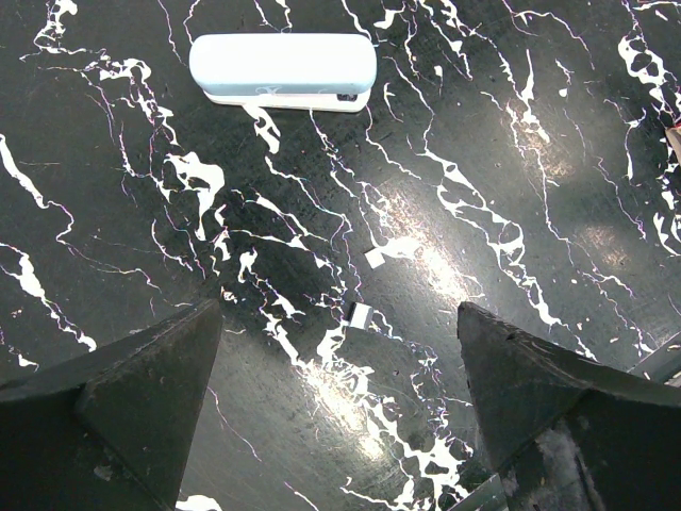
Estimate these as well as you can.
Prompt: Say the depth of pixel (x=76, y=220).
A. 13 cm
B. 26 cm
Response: B

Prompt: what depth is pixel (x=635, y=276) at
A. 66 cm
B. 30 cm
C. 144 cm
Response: B

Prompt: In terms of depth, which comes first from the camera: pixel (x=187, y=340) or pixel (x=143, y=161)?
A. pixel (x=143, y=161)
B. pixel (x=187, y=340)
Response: B

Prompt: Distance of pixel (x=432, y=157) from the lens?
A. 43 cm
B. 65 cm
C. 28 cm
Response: C

